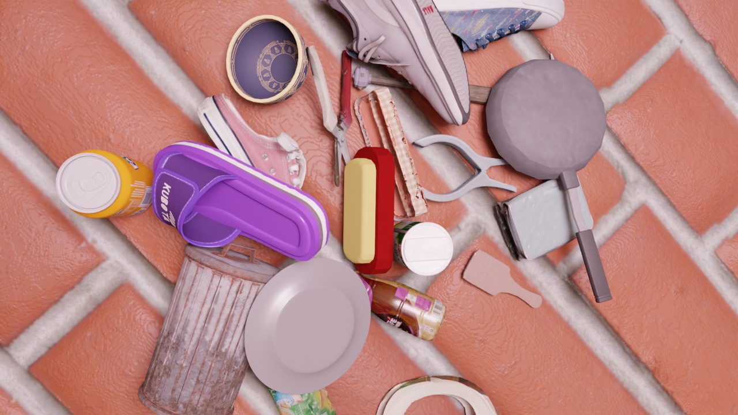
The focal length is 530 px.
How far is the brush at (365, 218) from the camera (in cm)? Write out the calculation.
Edges: (369, 147), (368, 274)
Real size across the line of sight ≈ 17.2 cm
Size in the image = √((369 − 368)² + (274 − 147)²) = 127 px
Depth = focal length × real size ÷ size in the image = 530 × 17.2 ÷ 127 = 71.8 cm
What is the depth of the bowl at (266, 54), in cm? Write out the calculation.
Edges: (266, 14), (266, 104)
Real size across the line of sight ≈ 12.0 cm
Size in the image = 104 − 14 = 90 px
Depth = focal length × real size ÷ size in the image = 530 × 12.0 ÷ 90 = 70.7 cm
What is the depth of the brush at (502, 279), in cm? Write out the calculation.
Edges: (467, 262), (540, 305)
Real size across the line of sight ≈ 12.8 cm
Size in the image = √((540 − 467)² + (305 − 262)²) = 85 px
Depth = focal length × real size ÷ size in the image = 530 × 12.8 ÷ 85 = 79.8 cm
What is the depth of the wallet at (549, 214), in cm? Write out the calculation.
Edges: (503, 237), (585, 199)
Real size across the line of sight ≈ 13.3 cm
Size in the image = √((585 − 503)² + (237 − 199)²) = 90 px
Depth = focal length × real size ÷ size in the image = 530 × 13.3 ÷ 90 = 78.3 cm
